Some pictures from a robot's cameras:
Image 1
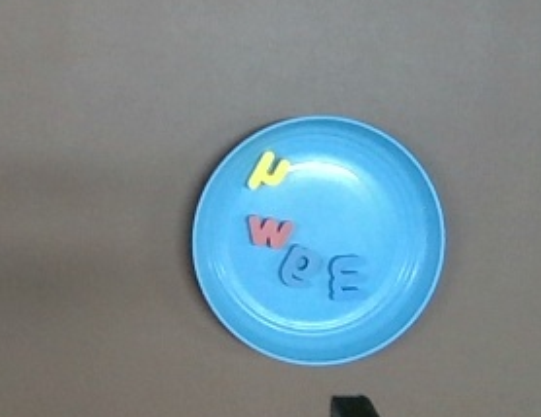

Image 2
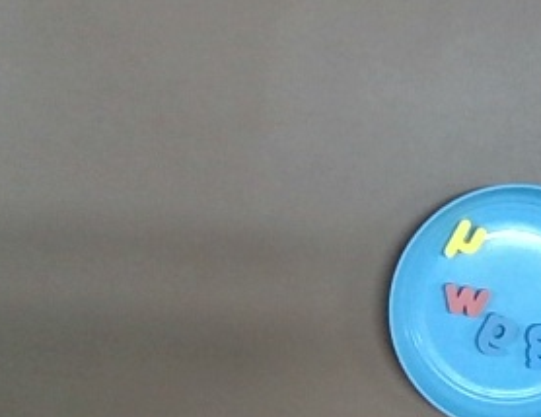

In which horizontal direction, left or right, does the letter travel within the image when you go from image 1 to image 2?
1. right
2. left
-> 1.
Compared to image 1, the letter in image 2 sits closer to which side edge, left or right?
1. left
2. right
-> 2.
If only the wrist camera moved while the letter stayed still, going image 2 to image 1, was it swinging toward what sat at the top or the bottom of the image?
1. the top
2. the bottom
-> 2.
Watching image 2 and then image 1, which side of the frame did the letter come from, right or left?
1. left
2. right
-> 2.
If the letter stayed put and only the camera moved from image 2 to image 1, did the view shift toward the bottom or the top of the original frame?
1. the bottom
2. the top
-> 1.
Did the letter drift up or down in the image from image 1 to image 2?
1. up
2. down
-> 2.
